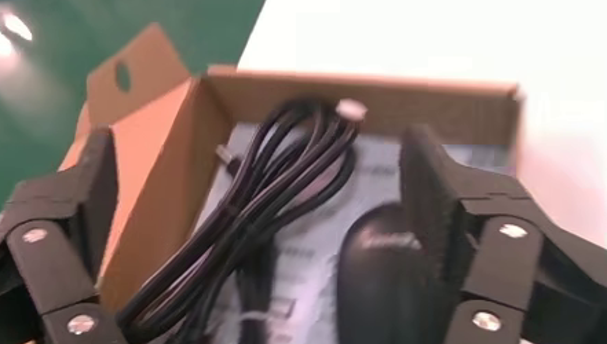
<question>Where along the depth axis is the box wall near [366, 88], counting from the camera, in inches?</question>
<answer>Roughly 13.4 in from the viewpoint.</answer>
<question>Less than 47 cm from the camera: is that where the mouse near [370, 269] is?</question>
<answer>yes</answer>
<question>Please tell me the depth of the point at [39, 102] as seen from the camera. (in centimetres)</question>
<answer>I'd estimate 173.0 cm.</answer>
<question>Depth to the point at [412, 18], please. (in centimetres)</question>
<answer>Around 40.3 cm.</answer>
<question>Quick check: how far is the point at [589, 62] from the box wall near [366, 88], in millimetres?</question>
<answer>My estimate is 121 mm.</answer>
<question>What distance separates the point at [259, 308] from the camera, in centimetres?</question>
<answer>Maybe 32.1 cm.</answer>
